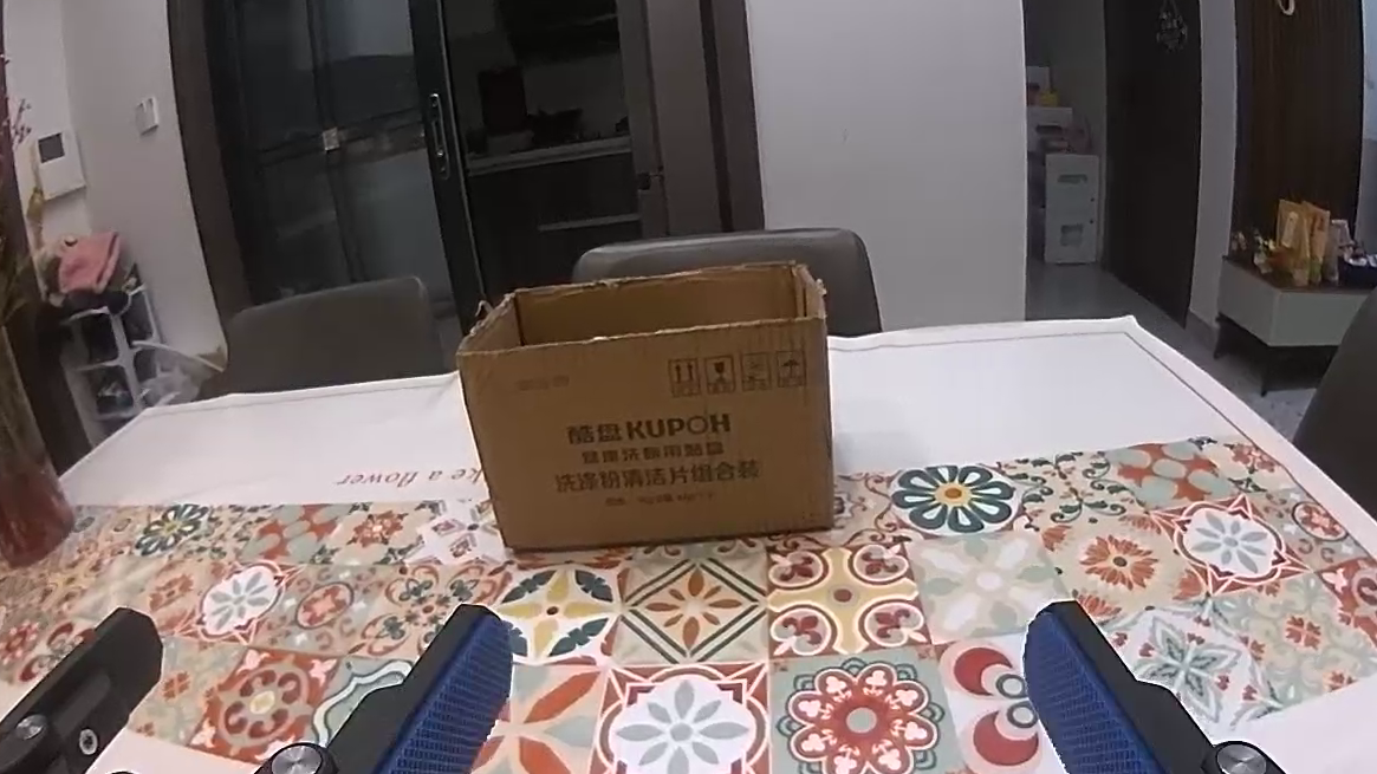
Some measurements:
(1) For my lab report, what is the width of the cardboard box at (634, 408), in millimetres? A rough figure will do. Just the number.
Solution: 230
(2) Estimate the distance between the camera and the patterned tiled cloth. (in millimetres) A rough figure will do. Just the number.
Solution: 380
